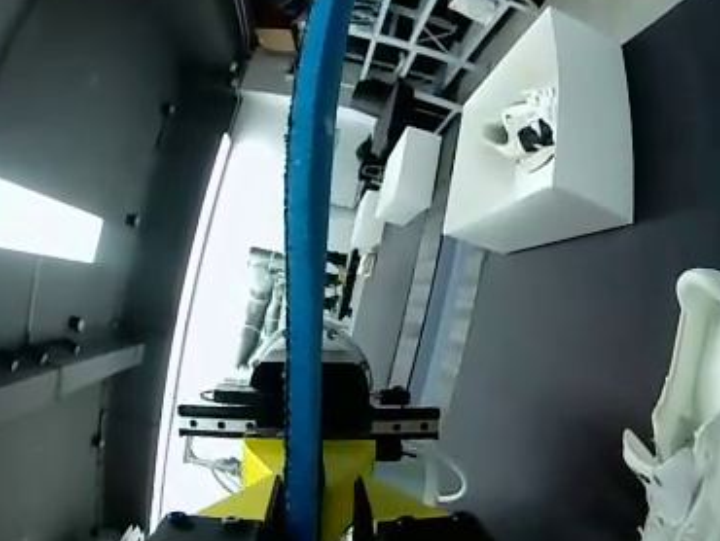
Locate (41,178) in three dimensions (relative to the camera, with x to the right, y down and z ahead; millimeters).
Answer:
(-2482, -848, 2484)

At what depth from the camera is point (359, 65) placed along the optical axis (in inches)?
179.65

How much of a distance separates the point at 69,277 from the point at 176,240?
1.558m

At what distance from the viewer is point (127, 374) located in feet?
14.386

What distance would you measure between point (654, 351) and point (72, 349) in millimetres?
4099

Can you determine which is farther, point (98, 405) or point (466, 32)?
point (98, 405)

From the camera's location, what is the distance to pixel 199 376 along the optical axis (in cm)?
452.3

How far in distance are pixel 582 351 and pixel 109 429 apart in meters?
5.498

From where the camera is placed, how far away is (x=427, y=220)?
150.2cm

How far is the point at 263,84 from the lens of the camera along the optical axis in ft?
15.624

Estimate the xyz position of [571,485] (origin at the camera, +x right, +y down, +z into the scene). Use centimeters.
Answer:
(27.9, 26.1, 42.0)

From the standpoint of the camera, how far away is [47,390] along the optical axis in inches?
94.87

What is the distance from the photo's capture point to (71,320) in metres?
3.302

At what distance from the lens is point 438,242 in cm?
130.6

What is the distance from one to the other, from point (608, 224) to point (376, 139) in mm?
3780

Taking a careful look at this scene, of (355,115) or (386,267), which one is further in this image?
(355,115)

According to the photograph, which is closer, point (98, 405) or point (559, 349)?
point (559, 349)

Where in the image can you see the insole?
(312, 143)
